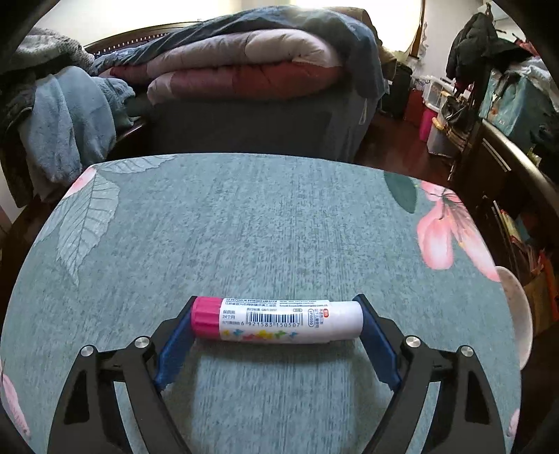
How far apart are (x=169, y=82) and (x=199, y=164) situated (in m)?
0.443

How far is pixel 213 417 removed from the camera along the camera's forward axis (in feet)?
0.268

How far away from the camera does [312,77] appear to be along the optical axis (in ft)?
0.998

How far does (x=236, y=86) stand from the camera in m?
0.363

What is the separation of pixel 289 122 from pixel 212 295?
0.391 m

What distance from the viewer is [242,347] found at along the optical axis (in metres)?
0.109

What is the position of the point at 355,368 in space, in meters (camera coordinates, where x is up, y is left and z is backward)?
(-0.075, -0.046, -0.102)

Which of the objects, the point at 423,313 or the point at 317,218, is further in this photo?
the point at 317,218

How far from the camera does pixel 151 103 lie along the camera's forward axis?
0.483 metres

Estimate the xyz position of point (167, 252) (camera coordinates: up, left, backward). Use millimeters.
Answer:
(-10, 82, -146)

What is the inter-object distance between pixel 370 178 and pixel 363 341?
0.599ft

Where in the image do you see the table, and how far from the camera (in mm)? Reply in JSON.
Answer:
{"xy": [245, 224], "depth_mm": 167}

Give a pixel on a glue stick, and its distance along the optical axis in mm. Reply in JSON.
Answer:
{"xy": [278, 323], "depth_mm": 96}

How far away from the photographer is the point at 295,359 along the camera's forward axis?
0.107 meters

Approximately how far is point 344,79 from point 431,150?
1.766 metres

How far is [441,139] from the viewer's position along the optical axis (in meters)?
1.301

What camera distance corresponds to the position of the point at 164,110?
0.488m

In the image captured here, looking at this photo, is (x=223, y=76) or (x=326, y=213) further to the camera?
(x=223, y=76)

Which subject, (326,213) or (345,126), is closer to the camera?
(326,213)
